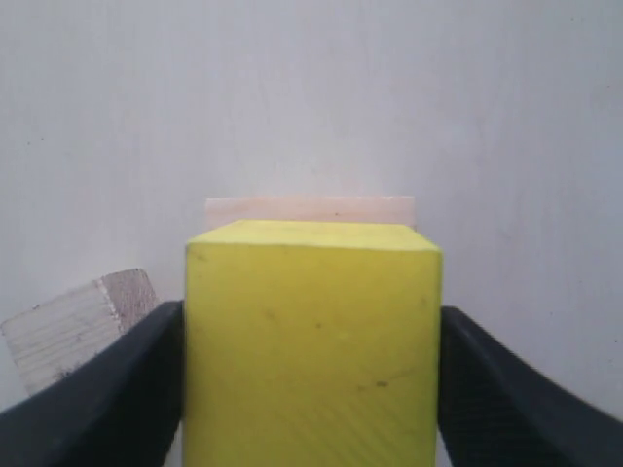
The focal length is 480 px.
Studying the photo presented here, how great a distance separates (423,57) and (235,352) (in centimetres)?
20.1

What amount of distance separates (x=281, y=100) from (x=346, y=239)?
153mm

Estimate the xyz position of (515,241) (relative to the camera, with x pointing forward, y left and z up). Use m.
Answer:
(0.252, -0.107, -0.016)

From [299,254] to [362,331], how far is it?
0.074 ft

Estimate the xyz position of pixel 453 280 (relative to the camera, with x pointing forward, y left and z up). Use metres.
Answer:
(0.252, -0.075, -0.036)

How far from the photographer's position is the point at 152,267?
0.258 metres

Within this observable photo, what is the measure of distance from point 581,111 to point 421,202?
95mm

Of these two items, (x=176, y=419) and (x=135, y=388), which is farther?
(x=176, y=419)

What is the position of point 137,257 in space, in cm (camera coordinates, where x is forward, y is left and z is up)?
(25.9, 9.2, -2.4)

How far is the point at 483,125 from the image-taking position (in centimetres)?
25.5

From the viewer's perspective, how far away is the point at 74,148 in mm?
262

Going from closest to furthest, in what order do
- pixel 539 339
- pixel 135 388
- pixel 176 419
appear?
pixel 135 388 < pixel 176 419 < pixel 539 339

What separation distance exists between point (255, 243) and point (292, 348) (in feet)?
0.084

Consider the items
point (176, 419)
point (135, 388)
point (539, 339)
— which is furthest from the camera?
point (539, 339)

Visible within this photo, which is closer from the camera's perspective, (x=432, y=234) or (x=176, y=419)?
(x=176, y=419)

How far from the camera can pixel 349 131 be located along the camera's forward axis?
0.257 metres

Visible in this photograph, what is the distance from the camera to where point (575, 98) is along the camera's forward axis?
25.3 centimetres

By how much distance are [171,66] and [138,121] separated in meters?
0.035

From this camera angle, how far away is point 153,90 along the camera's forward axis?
0.262 meters

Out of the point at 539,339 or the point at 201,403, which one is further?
the point at 539,339

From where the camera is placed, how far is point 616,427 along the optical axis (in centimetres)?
7.0

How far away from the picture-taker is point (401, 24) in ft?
0.849

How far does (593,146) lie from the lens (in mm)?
252
